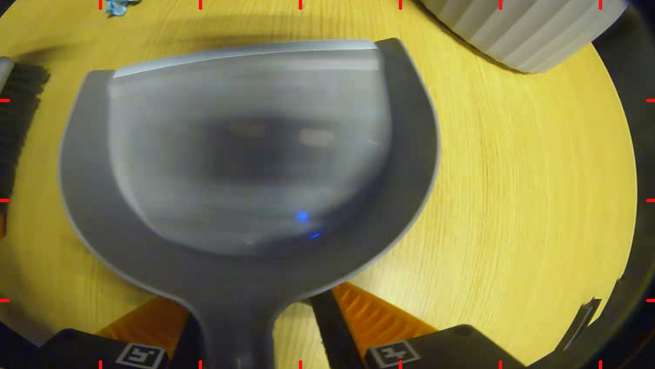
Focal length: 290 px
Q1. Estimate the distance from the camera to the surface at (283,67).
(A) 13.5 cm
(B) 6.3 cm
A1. A

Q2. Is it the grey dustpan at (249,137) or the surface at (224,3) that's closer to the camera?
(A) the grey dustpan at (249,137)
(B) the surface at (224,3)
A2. A

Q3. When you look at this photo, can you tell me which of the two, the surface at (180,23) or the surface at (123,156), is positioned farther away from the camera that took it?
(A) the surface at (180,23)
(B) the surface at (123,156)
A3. A

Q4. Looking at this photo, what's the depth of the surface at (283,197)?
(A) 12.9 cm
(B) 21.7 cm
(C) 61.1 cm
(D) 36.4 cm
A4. A

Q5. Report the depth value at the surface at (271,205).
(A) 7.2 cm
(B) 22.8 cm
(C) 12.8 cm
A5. C

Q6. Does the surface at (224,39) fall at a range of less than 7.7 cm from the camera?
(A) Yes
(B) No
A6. B

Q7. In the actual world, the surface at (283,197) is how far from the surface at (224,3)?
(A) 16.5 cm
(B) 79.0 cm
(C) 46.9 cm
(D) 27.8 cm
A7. A

